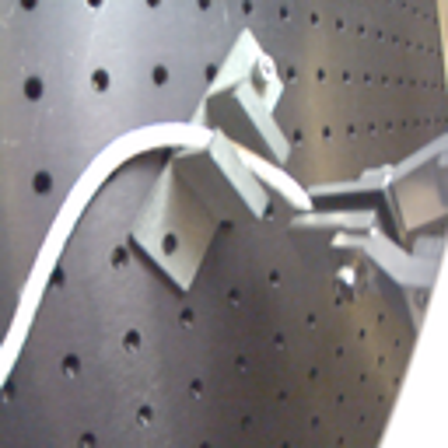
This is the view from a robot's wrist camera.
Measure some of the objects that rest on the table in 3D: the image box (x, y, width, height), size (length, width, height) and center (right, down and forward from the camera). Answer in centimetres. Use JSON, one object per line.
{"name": "metal bracket", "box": [133, 32, 157, 258], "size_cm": [8.8, 3.0, 2.8], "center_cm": [0.3, -2.4, 14.3]}

